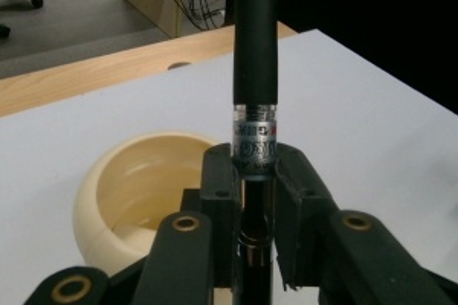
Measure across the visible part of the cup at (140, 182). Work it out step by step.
Real span ≈ 8.8 cm
Endpoints: (83, 257), (180, 131)
Span in pixels = sqrt((180 - 83)^2 + (257 - 131)^2) = 159 px
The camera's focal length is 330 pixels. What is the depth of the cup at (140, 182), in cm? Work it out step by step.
Distance = focal length * real span / span in pixels = 330 * 8.8 / 159 = 18.3 cm
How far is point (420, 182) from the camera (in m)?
0.346
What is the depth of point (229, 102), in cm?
39.5
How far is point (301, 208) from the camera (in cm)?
7.5
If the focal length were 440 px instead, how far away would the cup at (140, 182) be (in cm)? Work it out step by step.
Distance = focal length * real span / span in pixels = 440 * 8.8 / 159 = 24.4 cm
